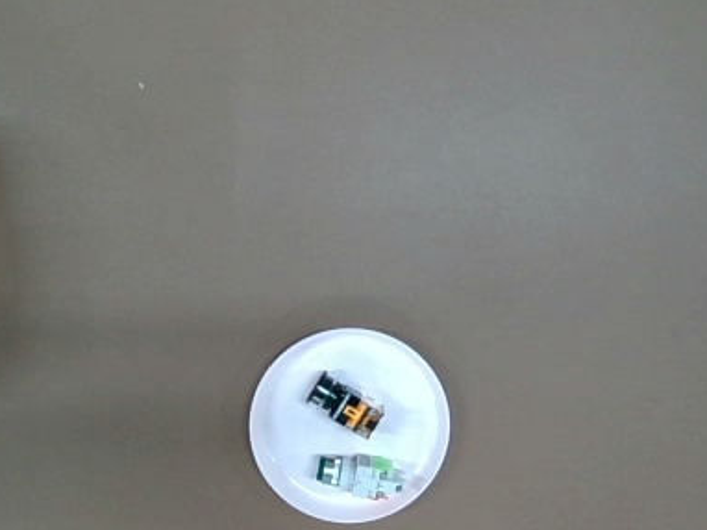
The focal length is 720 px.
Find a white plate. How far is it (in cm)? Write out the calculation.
Location: (293, 432)
Opposite edges: (250, 425), (448, 425)
Size in the image = 448 - 250 = 198 px
Physical size ≈ 18.4 cm
Distance = focal length · physical size / size in the image = 720 · 18.4 / 198 = 66.9 cm
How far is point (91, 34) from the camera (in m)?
0.624
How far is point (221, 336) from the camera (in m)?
0.663
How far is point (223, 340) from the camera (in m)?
0.663
